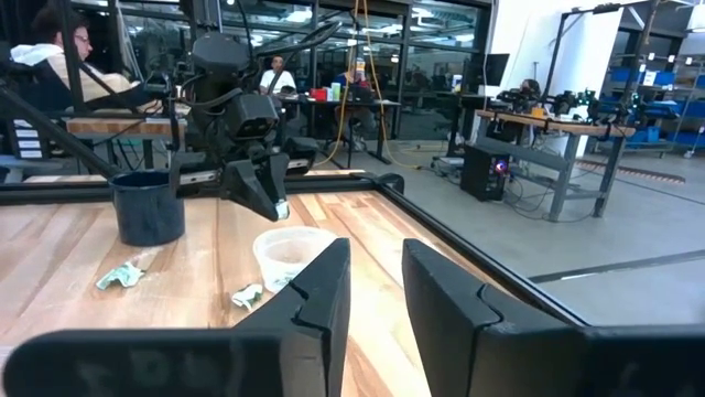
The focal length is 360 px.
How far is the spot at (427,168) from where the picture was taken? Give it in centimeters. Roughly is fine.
416 centimeters
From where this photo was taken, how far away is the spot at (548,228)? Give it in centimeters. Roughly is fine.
277 centimeters
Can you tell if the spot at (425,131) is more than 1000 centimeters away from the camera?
nope
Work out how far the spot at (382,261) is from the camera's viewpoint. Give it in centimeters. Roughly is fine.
51 centimeters
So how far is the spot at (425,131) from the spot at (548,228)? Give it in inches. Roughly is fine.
97 inches
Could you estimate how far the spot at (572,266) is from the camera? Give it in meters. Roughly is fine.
2.25 meters
